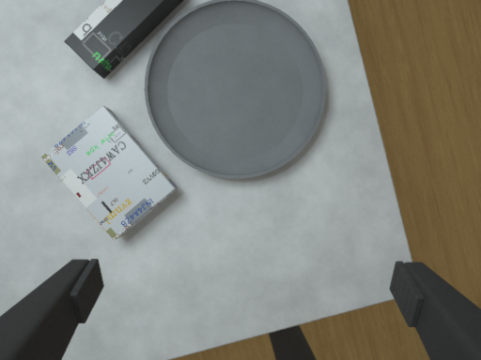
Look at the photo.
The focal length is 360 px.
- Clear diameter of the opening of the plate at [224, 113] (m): 0.200
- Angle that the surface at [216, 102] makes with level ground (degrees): 0
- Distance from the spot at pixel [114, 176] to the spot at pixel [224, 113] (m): 0.144
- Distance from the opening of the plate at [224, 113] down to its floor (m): 0.016
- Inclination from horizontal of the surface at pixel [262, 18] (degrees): 32
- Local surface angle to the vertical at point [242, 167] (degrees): 57
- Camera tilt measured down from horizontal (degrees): 88
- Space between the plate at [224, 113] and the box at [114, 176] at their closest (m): 0.023
